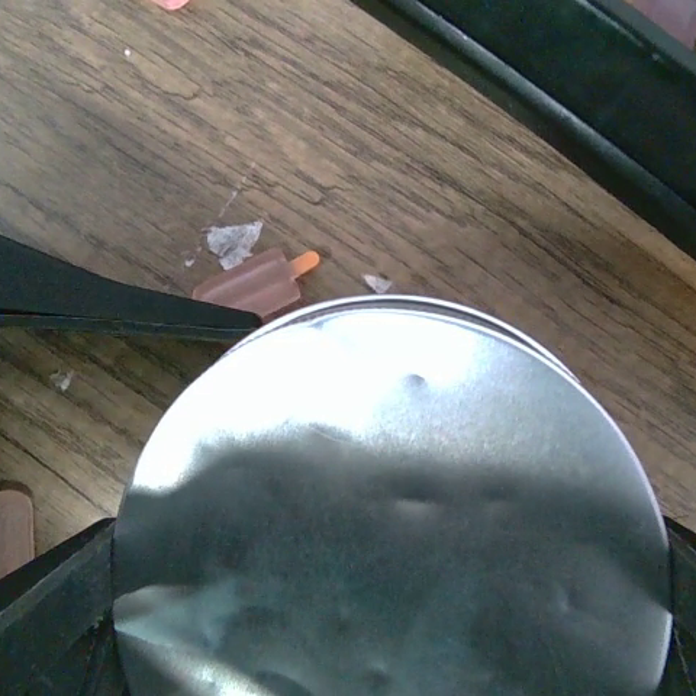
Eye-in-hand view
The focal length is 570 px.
Which way in the onboard image, up or down, gets the tool pointing at the lid at (386, 503)? Answer in JSON.
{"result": "up"}

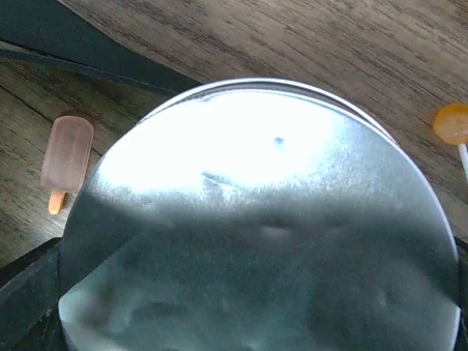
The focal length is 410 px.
Which way in the onboard image, up or down, gets the tool pointing at the orange lollipop? Answer in JSON.
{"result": "up"}

